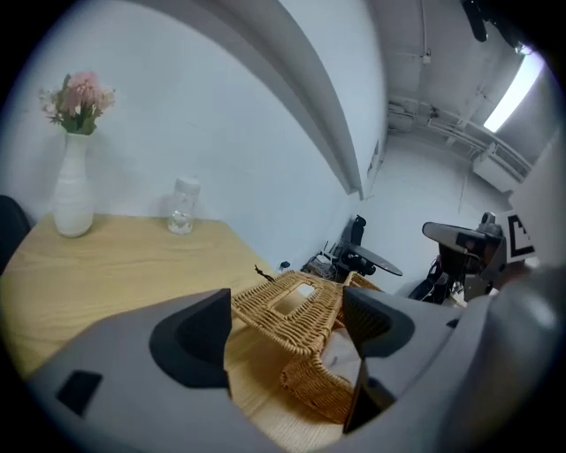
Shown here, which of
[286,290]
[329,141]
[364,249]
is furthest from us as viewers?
[364,249]

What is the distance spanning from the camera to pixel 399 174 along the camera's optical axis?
6.365 ft

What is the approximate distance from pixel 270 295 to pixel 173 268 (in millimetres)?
201

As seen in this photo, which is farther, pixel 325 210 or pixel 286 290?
pixel 325 210

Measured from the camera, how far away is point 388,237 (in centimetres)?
205.3

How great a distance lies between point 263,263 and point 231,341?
0.237m

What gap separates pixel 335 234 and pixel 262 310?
2.146 metres

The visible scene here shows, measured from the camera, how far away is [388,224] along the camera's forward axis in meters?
2.060

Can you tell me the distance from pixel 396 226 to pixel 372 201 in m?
0.633

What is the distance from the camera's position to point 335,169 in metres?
1.136

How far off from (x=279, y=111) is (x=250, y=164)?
0.884 ft

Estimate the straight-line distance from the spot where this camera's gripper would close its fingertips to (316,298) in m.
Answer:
0.111

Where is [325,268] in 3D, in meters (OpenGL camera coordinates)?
(0.493, -0.523, -1.530)

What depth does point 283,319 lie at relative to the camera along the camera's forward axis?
0.460 feet

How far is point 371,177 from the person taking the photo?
2.000 meters

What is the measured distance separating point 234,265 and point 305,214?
0.826 m

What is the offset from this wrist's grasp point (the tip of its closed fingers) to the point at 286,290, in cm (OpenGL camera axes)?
(-0.6, -5.5, -9.8)

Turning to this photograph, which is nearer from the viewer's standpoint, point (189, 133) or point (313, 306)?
point (313, 306)

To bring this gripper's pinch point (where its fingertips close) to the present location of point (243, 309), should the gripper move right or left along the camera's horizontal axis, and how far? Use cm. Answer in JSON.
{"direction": "left", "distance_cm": 6.1}

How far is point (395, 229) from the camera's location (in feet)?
6.519

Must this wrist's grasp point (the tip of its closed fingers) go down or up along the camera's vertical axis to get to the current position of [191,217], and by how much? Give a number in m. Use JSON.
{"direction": "up", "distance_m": 0.076}

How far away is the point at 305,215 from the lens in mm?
1070

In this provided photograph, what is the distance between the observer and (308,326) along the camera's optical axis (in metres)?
0.130

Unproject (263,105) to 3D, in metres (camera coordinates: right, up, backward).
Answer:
(-0.085, 0.462, -0.407)

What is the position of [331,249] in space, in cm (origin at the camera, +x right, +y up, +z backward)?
(75.3, -38.8, -209.2)

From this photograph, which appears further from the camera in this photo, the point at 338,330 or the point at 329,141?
the point at 329,141

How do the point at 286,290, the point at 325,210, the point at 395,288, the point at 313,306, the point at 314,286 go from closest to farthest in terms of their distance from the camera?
the point at 313,306 < the point at 286,290 < the point at 314,286 < the point at 325,210 < the point at 395,288
